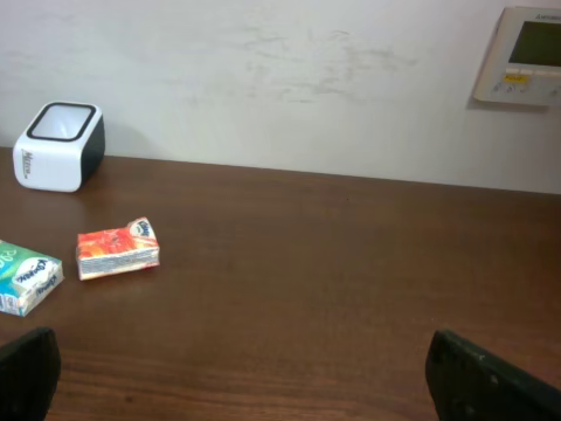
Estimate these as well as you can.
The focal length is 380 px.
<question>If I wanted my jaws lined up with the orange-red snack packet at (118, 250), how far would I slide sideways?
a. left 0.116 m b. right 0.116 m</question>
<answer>a</answer>
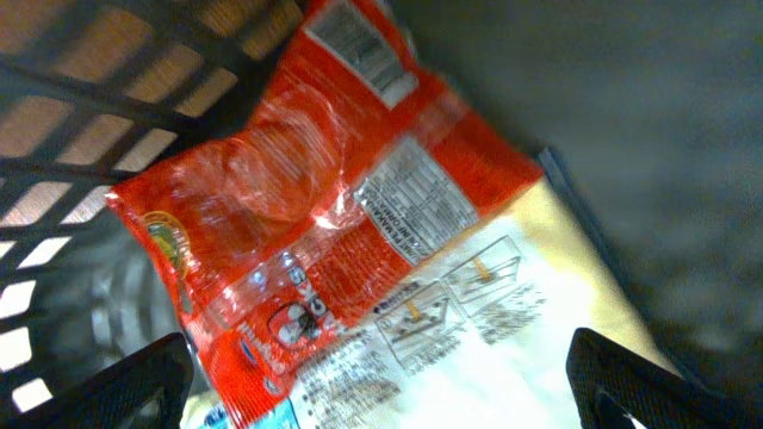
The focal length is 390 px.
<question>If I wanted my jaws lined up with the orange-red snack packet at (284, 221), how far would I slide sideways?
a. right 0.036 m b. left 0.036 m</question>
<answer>b</answer>
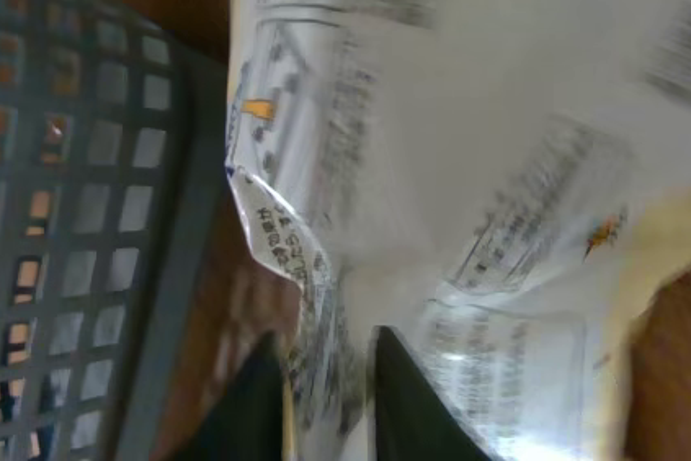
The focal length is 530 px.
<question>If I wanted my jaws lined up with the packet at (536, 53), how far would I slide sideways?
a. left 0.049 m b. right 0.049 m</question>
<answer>b</answer>
